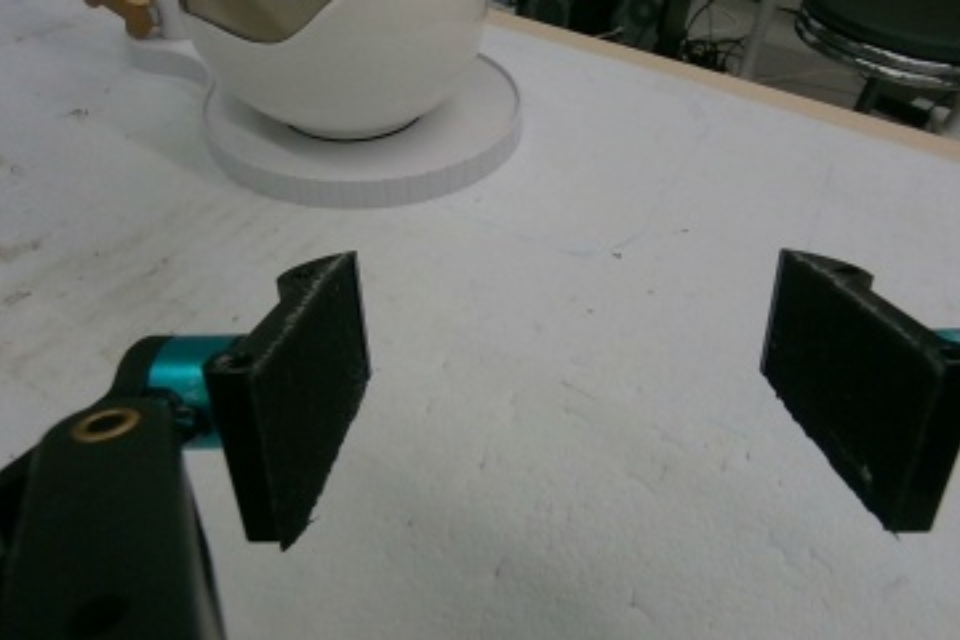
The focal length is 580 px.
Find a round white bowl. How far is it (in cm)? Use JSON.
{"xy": [364, 70], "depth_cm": 23.6}
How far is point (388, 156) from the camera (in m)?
0.273
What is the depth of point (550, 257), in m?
0.251
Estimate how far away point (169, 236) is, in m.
0.245
